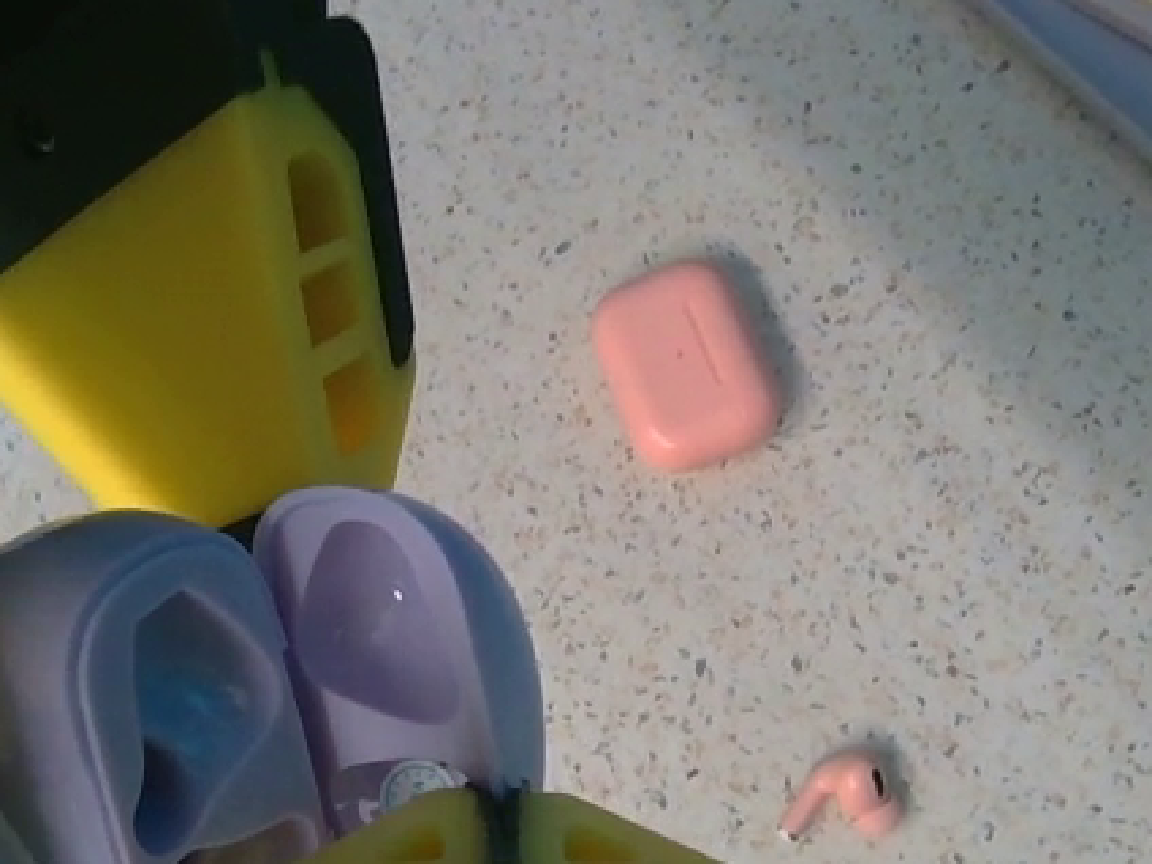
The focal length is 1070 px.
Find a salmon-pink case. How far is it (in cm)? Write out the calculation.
Position in the image: (688, 365)
Edge pixels: (644, 273), (726, 456)
Size in the image = √((726 - 644)² + (456 - 273)²) = 201 px
Real size ≈ 5.9 cm
Distance = focal length · real size / size in the image = 1070 · 5.9 / 201 = 31.4 cm
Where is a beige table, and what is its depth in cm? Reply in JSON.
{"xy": [925, 148], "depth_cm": 31.8}
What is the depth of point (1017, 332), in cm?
30.0
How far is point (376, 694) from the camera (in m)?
0.09
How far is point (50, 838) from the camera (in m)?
0.08
